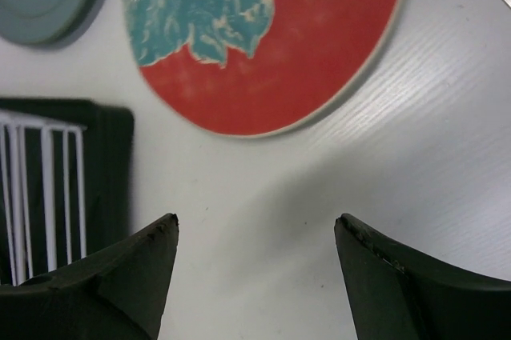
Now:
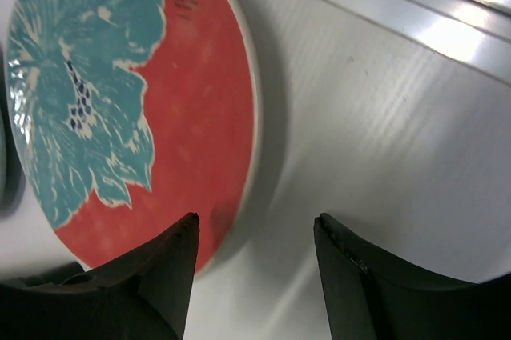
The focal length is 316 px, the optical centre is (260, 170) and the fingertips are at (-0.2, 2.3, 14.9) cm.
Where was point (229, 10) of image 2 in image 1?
out of view
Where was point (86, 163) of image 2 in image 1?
[189, 18]
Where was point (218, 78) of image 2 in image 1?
out of view
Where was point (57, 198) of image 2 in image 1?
[148, 40]
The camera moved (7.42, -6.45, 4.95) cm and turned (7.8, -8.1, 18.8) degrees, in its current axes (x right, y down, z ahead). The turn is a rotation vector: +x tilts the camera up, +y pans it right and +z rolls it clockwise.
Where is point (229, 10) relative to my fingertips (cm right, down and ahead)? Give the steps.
In image 1: out of view, so can't triangulate
Depth ~ 13.6 cm
Right of the camera = (x - centre x) * depth / focal length = (229 - 260) * 13.6 / 316 = -1.3 cm
Down from the camera = (y - centre y) * depth / focal length = (10 - 170) * 13.6 / 316 = -6.9 cm
From the fingertips = (right, down, depth) - fingertips = (-1.3, -6.9, 13.6) - (-0.2, 2.3, 14.9) = (-1.1, -9.2, -1.3) cm
Between the fingers? no
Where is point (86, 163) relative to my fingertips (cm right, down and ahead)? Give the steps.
In image 1: (189, 18)
Lens distortion: small
Without the rotation = (189, 18) rotated by (-7.8, 8.1, -18.8) degrees = (202, 92)
Parallax in x = 202 - 86 = 116 px
Pixels from centre = 202 - 260 = -58 px
Depth = (focal length * move right - pixels from centre * move ahead) / parallax = (316 * 7.42 - (-58) * 4.95) / 116 = (2344.72 - (-287.1)) / 116 = 2631.82 / 116 = 22.7 cm
Right of the camera = (x - centre x) * depth / focal length = (86 - 260) * 22.7 / 316 = -12.5 cm
Down from the camera = (y - centre y) * depth / focal length = (163 - 170) * 22.7 / 316 = -0.5 cm
From the fingertips = (right, down, depth) - fingertips = (-12.5, -0.5, 22.7) - (-0.2, 2.3, 14.9) = (-12.3, -2.8, 7.8) cm
Between the fingers? no
